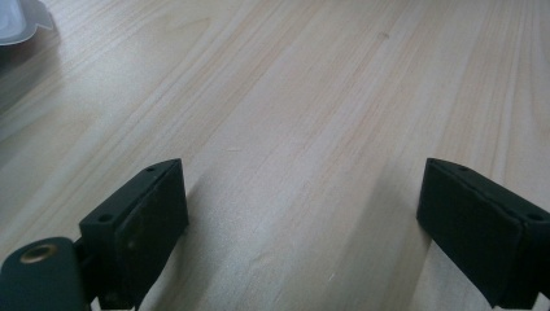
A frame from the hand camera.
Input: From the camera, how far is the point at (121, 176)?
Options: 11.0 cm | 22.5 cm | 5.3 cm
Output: 11.0 cm
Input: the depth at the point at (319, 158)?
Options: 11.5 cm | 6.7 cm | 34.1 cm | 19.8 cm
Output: 11.5 cm
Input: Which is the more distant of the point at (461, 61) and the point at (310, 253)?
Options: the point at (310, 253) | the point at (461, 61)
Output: the point at (461, 61)
